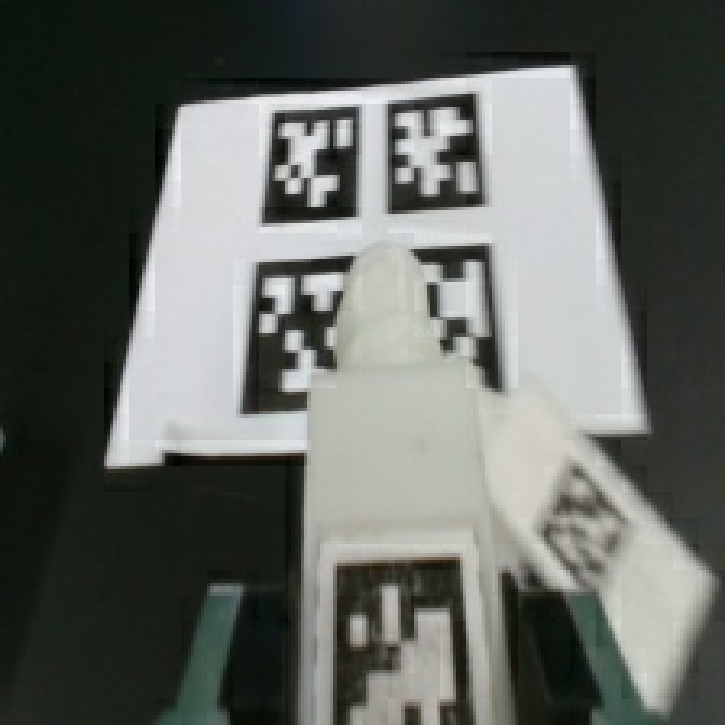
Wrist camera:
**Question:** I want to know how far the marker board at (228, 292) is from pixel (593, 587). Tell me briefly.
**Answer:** Roughly 164 millimetres in a straight line.

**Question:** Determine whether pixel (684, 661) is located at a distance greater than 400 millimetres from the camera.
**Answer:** No

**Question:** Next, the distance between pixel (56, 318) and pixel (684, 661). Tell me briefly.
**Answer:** About 263 millimetres.

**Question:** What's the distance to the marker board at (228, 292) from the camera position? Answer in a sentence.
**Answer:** That's 233 millimetres.

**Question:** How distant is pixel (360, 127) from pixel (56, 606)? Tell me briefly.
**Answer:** Just about 180 millimetres.

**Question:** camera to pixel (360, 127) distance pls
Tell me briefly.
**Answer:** Depth: 266 millimetres.

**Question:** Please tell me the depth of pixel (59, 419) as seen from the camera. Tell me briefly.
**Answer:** Roughly 216 millimetres.

